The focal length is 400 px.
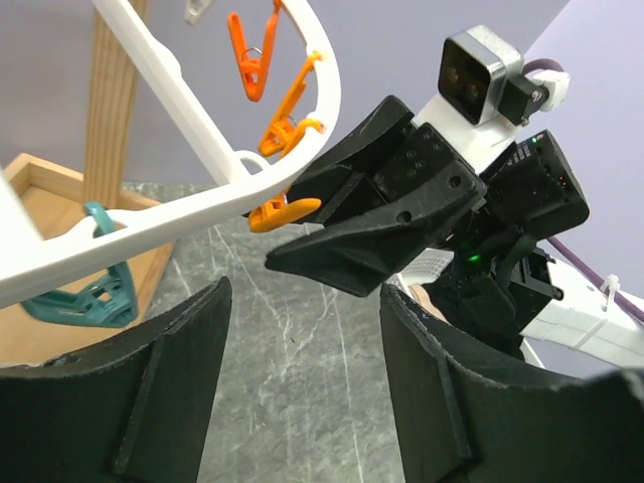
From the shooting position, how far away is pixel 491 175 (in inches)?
11.29

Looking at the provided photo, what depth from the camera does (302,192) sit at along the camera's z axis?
24.4 centimetres

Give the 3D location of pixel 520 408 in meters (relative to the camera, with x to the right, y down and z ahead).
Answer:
(0.024, 0.020, 0.047)

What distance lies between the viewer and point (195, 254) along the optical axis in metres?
0.646

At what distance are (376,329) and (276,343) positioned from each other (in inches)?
8.18

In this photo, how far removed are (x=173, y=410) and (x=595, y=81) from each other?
931 millimetres

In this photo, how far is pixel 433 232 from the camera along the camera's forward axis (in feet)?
0.750

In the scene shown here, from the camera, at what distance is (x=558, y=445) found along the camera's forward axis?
44mm

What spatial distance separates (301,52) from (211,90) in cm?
15.4

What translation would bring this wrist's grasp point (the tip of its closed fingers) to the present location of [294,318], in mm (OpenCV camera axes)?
(-38, 106, 507)

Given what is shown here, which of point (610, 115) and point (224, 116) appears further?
point (610, 115)

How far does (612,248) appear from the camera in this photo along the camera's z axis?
736 mm

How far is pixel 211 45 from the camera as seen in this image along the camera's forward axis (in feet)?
1.824

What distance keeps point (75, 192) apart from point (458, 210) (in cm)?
57.4

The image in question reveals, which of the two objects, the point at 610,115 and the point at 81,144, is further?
the point at 610,115

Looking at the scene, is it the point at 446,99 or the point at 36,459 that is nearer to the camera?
the point at 36,459

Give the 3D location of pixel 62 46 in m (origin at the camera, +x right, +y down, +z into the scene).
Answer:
(-0.313, -0.240, 0.473)

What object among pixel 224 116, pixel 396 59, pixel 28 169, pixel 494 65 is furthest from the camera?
pixel 396 59

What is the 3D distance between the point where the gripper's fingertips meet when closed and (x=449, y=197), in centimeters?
10.9

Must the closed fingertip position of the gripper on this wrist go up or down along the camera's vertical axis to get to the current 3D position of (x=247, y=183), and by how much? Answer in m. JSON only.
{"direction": "up", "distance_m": 0.040}

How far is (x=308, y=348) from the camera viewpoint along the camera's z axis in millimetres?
632

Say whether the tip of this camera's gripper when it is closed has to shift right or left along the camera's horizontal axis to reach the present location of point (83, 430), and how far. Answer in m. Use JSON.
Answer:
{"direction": "left", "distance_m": 0.031}

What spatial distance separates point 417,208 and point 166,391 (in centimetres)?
16.5

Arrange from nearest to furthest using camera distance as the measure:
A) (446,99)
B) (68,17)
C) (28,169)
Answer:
1. (446,99)
2. (68,17)
3. (28,169)

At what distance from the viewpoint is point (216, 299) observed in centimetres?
13.0

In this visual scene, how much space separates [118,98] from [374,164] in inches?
13.92

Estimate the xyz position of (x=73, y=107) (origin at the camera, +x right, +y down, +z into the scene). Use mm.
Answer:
(-339, -188, 536)
